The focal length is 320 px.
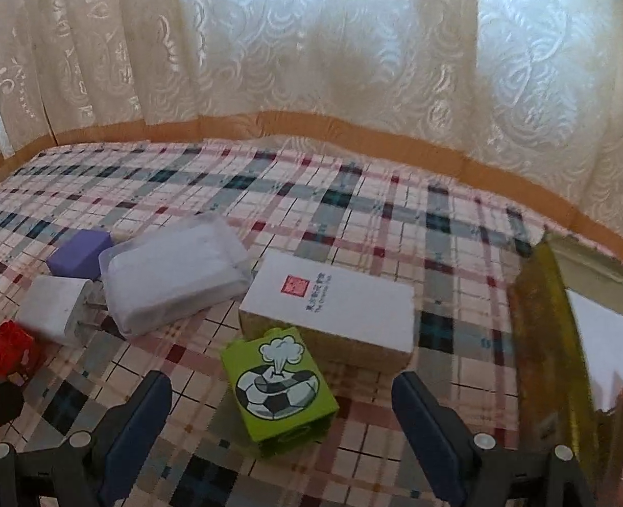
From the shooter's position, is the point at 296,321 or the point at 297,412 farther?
the point at 296,321

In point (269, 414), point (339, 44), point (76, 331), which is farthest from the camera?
point (339, 44)

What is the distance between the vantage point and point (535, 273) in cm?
15.2

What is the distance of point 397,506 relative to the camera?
9.2 centimetres

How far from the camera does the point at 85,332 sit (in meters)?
0.134

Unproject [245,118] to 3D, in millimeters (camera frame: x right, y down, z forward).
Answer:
(-68, -149, 317)

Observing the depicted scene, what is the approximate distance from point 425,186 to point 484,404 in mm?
207

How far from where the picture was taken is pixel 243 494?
0.092 meters

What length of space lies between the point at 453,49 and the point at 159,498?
13.72 inches

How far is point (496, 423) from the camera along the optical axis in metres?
0.119

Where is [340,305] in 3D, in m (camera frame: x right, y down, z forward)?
(0.013, 0.023, 0.137)

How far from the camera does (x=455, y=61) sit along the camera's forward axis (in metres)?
0.213

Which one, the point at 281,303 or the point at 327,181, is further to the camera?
the point at 327,181

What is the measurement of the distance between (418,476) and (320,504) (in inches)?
1.70

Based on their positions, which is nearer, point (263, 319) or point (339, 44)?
point (263, 319)

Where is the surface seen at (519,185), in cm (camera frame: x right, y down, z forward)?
(21.7, -7.6, 26.9)

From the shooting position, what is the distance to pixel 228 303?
0.165 m

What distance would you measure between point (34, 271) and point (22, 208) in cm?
15.1

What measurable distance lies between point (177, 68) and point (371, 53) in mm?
200

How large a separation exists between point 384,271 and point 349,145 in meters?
0.169

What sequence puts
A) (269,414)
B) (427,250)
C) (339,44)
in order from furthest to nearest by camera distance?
(339,44)
(427,250)
(269,414)

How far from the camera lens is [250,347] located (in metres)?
0.112

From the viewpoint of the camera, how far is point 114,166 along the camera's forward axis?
0.982 ft
